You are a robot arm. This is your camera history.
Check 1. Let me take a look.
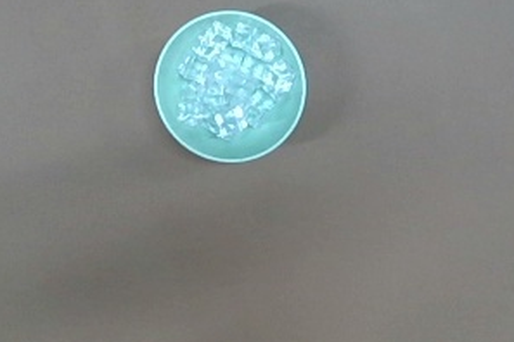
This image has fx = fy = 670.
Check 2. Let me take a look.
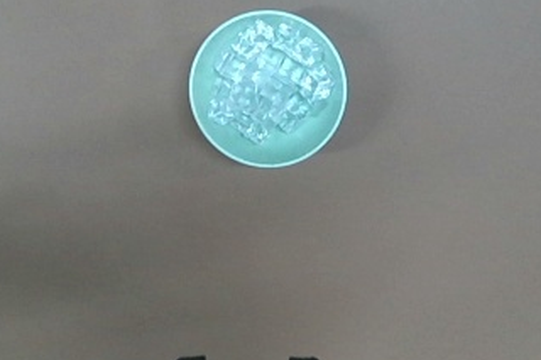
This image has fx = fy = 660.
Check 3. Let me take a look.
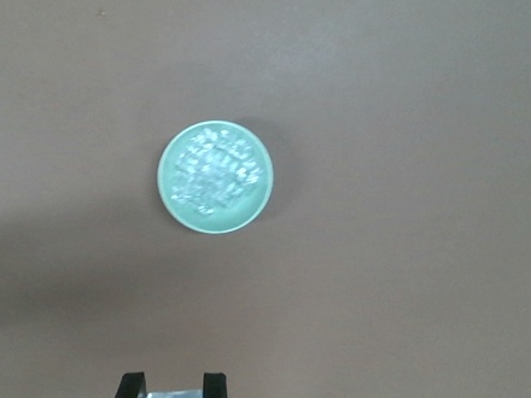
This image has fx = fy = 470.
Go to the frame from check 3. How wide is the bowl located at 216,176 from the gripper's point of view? 5.4 inches
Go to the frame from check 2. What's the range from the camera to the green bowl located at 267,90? 22.7 inches
